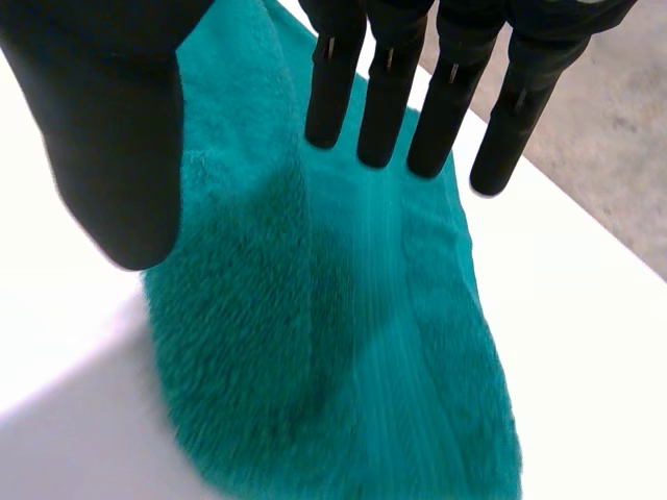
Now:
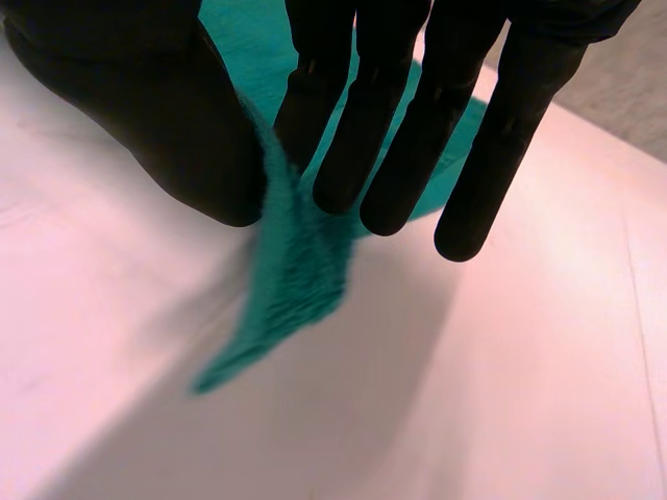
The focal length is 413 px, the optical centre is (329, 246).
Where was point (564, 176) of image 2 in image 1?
[575, 282]
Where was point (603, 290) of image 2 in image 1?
[597, 402]
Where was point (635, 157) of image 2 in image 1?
[636, 269]
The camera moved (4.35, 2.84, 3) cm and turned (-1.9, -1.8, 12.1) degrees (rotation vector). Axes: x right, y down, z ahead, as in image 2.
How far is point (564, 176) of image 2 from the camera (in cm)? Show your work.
Match in image 1: (575, 282)
Lens distortion: small
Corrected for the turn = (575, 282) rotated by (1.9, 1.8, -12.1) degrees = (593, 214)
Disparity in y = 214 − 176 = 38 px
Pixels from centre = 214 − 246 = -32 px
Depth = (focal length × move down − pixels from centre × move ahead) / disparity = (413 × 2.84 − (-32) × 3) / 38 = (1172.92 − (-96)) / 38 = 1268.92 / 38 = 33.4 cm
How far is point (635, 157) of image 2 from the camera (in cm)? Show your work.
Match in image 1: (636, 269)
Lens distortion: small
Corrected for the turn = (636, 269) rotated by (1.9, 1.8, -12.1) degrees = (653, 188)
Disparity in y = 188 − 157 = 31 px
Pixels from centre = 188 − 246 = -58 px
Depth = (focal length × move down − pixels from centre × move ahead) / disparity = (413 × 2.84 − (-58) × 3) / 31 = (1172.92 − (-174)) / 31 = 1346.92 / 31 = 43.4 cm
